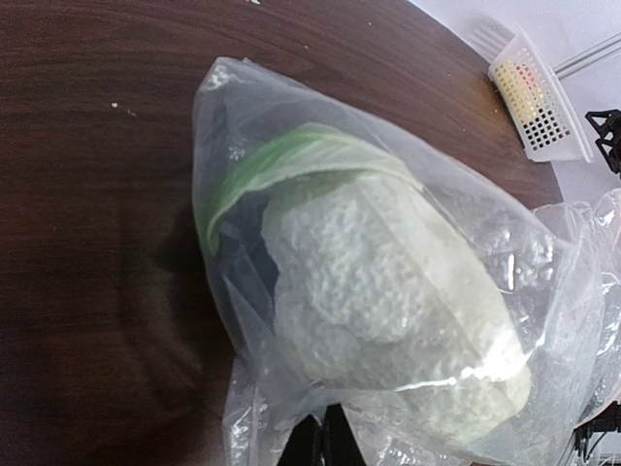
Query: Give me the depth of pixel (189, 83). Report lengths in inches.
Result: 5.8
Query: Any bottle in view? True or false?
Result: False.
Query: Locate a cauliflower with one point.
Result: (389, 301)
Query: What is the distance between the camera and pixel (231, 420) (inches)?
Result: 4.6
